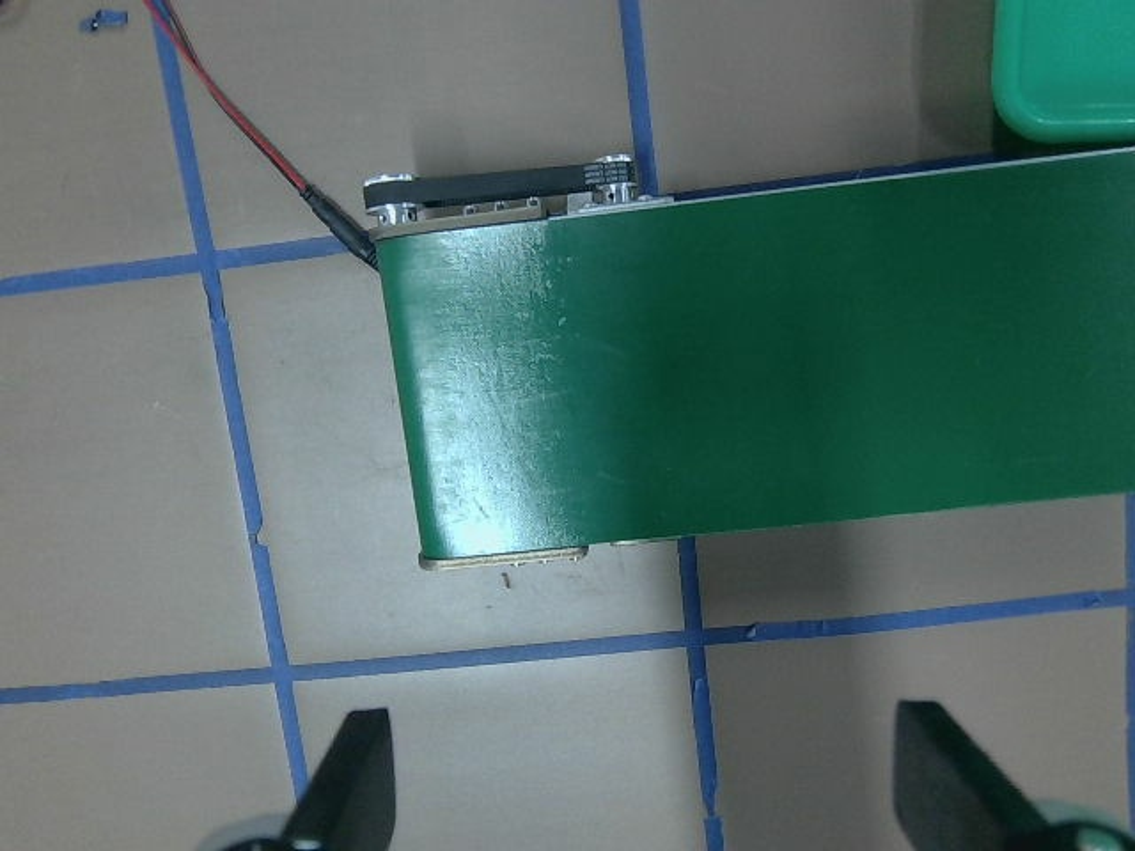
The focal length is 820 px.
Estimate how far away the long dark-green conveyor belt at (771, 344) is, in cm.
36.3
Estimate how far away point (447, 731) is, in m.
0.48
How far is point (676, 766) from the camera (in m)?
0.48
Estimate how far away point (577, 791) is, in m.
0.48
